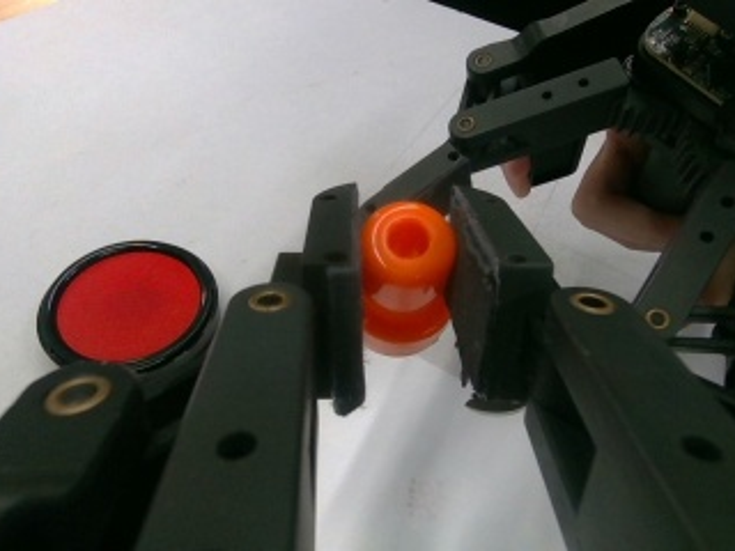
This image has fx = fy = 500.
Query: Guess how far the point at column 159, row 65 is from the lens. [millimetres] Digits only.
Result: 337
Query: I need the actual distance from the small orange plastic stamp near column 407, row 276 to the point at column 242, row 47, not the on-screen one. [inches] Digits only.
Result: 12.9
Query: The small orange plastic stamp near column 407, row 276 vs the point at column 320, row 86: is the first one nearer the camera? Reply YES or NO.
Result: YES
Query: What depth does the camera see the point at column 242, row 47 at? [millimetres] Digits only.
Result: 367
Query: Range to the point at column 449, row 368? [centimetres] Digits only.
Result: 21.7
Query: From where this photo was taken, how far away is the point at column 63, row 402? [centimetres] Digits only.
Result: 6.1
